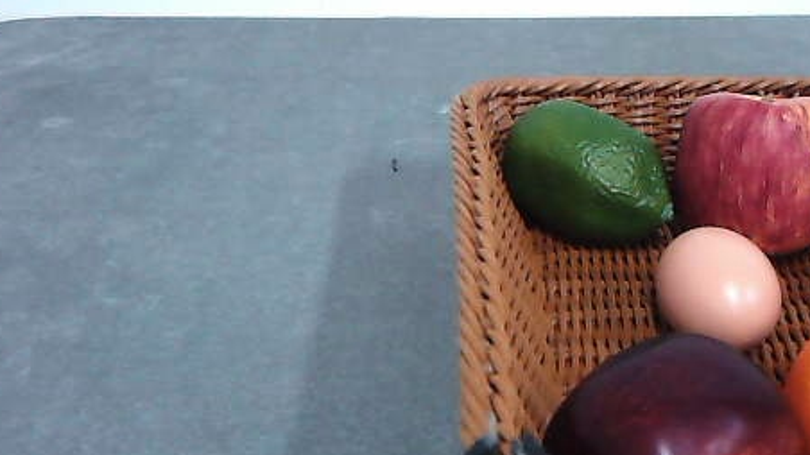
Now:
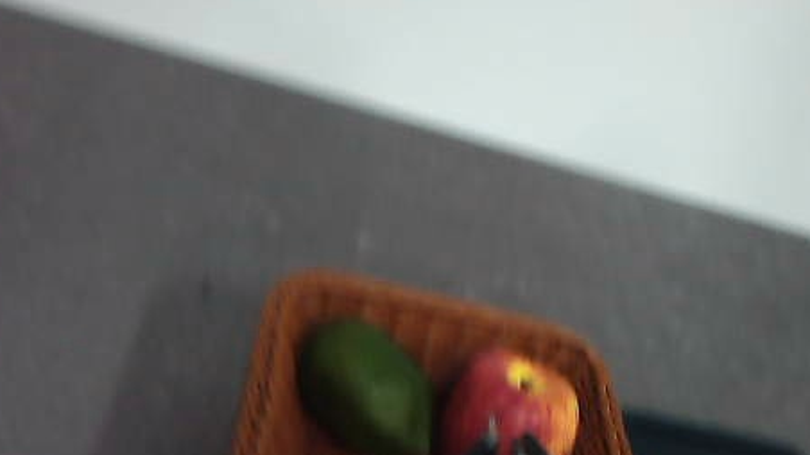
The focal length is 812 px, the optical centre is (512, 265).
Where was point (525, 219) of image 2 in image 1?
[706, 60]
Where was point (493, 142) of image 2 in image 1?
[647, 14]
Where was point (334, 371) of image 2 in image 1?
[542, 148]
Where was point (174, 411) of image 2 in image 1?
[392, 255]
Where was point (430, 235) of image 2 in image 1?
hidden
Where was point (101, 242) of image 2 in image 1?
[285, 150]
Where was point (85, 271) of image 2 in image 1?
[276, 172]
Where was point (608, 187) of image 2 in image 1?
[787, 23]
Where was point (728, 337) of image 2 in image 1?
out of view
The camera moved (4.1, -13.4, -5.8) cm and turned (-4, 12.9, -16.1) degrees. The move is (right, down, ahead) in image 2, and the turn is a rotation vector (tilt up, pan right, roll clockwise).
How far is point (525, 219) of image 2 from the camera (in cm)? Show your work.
In image 1: (706, 60)
Lens distortion: small
Without the rotation = (706, 60) rotated by (4, -12.9, 16.1) degrees = (579, 43)
Parallax in y = 43 − 219 = -176 px
Pixels from centre = 43 − 265 = -222 px
Depth = (focal length × move down − pixels from centre × move ahead) ÷ parallax = (812 × (-13.4) − (-222) × (-5.8)) ÷ (-176) = (-10880.8 − 1287.6) ÷ (-176) = -12168.4 ÷ (-176) = 69.1 cm
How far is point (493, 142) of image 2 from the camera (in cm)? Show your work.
In image 1: (647, 14)
Lens distortion: small
Without the rotation = (647, 14) rotated by (4, -12.9, 16.1) degrees = (538, -21)
Parallax in y = -21 − 142 = -163 px
Pixels from centre = -21 − 265 = -286 px
Depth = (focal length × move down − pixels from centre × move ahead) ÷ parallax = (812 × (-13.4) − (-286) × (-5.8)) ÷ (-163) = (-10880.8 − 1658.8) ÷ (-163) = -12539.6 ÷ (-163) = 76.9 cm
